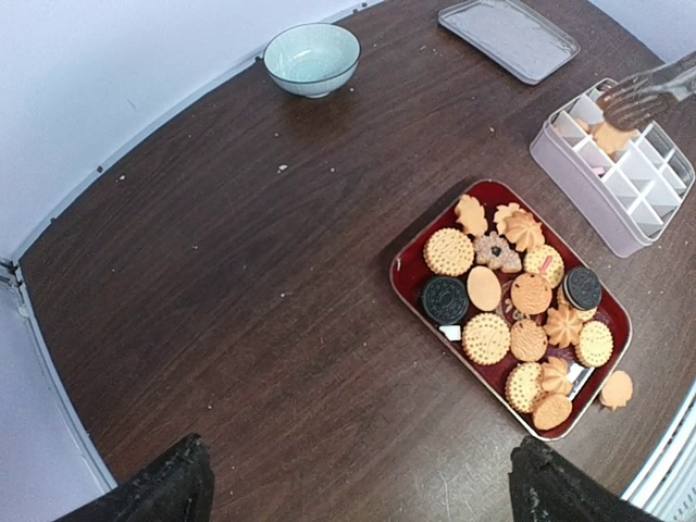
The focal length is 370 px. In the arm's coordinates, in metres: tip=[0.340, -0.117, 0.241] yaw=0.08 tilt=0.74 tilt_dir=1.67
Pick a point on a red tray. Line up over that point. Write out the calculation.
Red tray: at (409, 272)
Spot straight below the gripper: (366, 412)
Offset right in the picture ≈ 0.042 m
Offset up in the picture ≈ 0.130 m
Picture right, in the arm's axes = (cos(yaw), sin(yaw)) = (cos(0.08), sin(0.08)) = (0.997, 0.080)
Picture up, in the arm's axes = (-sin(yaw), cos(yaw)) = (-0.080, 0.997)
Move = offset right × picture right + offset up × picture up = 0.042 × (0.997, 0.080) + 0.130 × (-0.080, 0.997) = (0.031, 0.133) m
New position = tip + move = (0.340, -0.117) + (0.031, 0.133) = (0.371, 0.016) m
Distance to move = √(0.031² + 0.133²) = 0.137 m
Lined up before moving (within 0.02 m)? 0.137 ≥ 0.02, so no
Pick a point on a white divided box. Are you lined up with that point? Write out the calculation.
White divided box: at (629, 193)
Spot straight below the gripper: (366, 412)
Offset right in the picture ≈ 0.298 m
Offset up in the picture ≈ 0.209 m
Picture right, in the arm's axes = (cos(yaw), sin(yaw)) = (cos(0.08), sin(0.08)) = (0.997, 0.080)
Picture up, in the arm's axes = (-sin(yaw), cos(yaw)) = (-0.080, 0.997)
Move = offset right × picture right + offset up × picture up = 0.298 × (0.997, 0.080) + 0.209 × (-0.080, 0.997) = (0.280, 0.232) m
New position = tip + move = (0.340, -0.117) + (0.280, 0.232) = (0.620, 0.115) m
Distance to move = √(0.280² + 0.232²) = 0.364 m
Lined up (within 0.02 m)? 0.364 ≥ 0.02, so no
